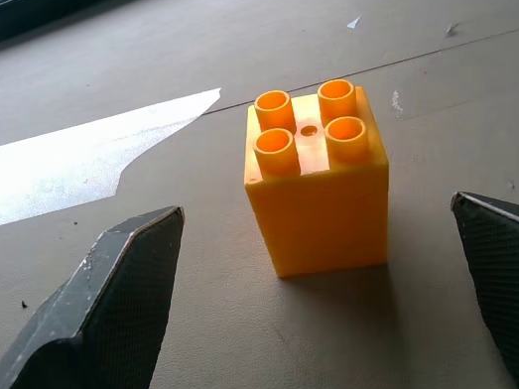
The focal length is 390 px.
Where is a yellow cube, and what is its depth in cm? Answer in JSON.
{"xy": [316, 163], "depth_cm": 8.9}
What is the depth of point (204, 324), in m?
0.106
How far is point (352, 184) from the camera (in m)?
0.090
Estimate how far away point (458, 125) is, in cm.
14.2
